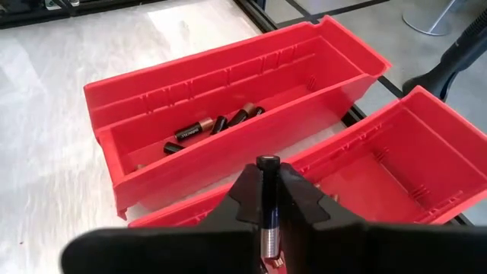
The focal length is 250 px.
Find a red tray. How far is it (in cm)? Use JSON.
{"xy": [300, 71], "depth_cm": 34.6}
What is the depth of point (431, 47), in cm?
207.2
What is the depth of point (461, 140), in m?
0.23
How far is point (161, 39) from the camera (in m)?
0.42
